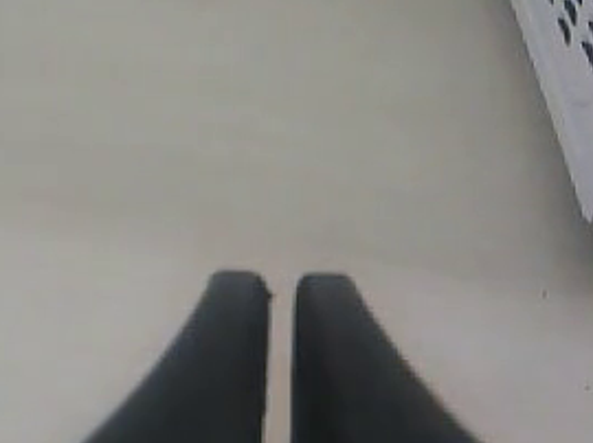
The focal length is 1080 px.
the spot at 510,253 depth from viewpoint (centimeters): 43
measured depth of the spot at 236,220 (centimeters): 43
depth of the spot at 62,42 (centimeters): 52
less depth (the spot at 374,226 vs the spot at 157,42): spot at 374,226
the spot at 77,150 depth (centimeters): 45
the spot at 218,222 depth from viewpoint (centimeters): 42
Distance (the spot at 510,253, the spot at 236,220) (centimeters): 11
